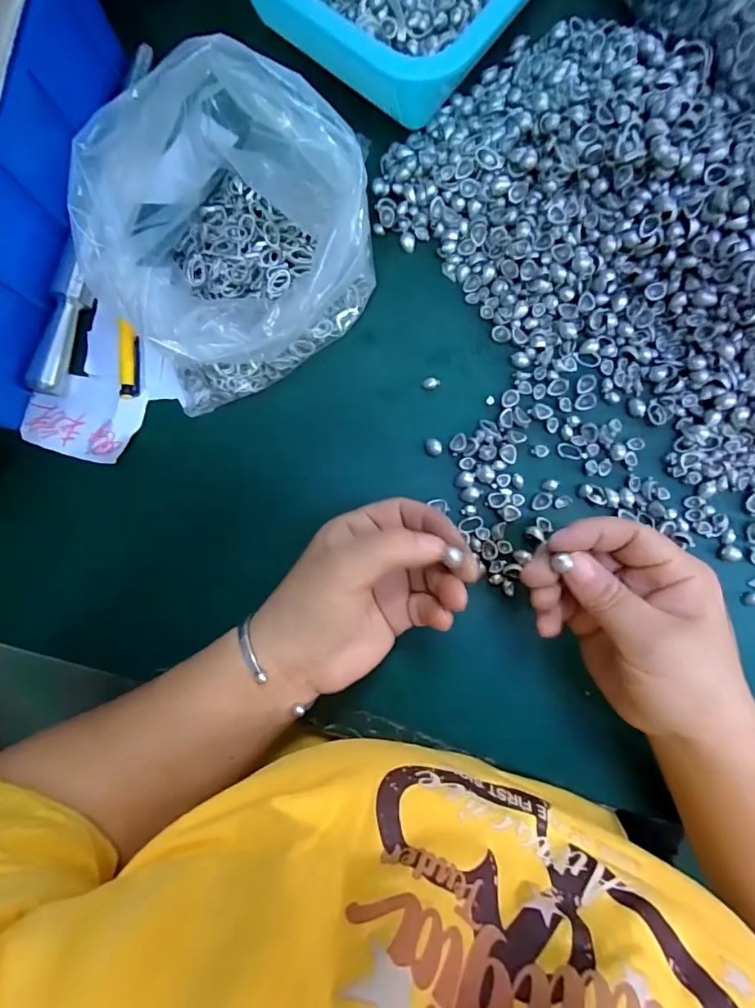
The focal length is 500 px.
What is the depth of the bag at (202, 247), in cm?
27.8
